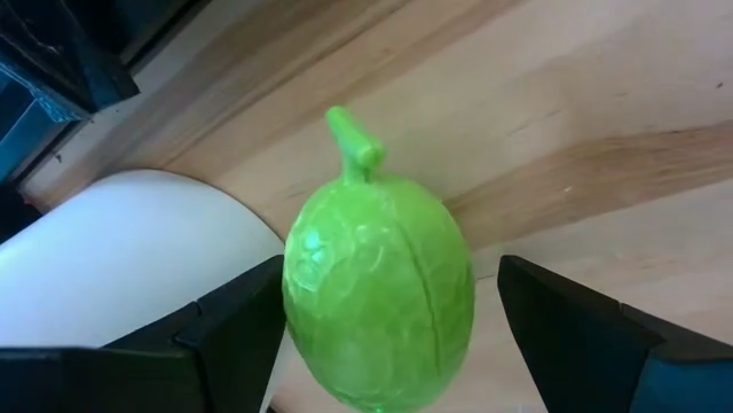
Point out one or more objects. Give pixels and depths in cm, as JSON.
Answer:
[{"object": "light green toy fruit", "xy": [378, 301], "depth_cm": 8.0}, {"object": "white plant pot", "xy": [126, 270], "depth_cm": 9.6}]

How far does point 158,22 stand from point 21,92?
0.046 m

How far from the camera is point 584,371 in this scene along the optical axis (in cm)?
7.2

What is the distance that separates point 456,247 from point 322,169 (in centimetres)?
4.4

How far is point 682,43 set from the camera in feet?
0.232

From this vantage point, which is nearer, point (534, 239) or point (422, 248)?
point (422, 248)

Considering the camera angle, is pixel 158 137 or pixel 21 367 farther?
pixel 158 137

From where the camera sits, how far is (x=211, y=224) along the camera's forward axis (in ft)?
0.372

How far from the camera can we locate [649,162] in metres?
0.084

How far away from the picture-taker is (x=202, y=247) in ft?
0.356

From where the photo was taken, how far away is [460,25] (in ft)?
0.255

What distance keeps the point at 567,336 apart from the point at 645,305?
0.050m

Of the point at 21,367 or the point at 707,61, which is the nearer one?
the point at 21,367

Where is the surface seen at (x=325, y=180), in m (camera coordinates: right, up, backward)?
(-0.013, 0.009, -0.108)

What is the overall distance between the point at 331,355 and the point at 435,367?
0.025 m

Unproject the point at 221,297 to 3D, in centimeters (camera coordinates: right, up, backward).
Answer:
(-3.0, -1.8, -7.6)

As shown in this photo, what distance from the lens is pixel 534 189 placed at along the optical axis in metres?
0.095

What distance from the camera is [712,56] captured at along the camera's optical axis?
7.1 cm
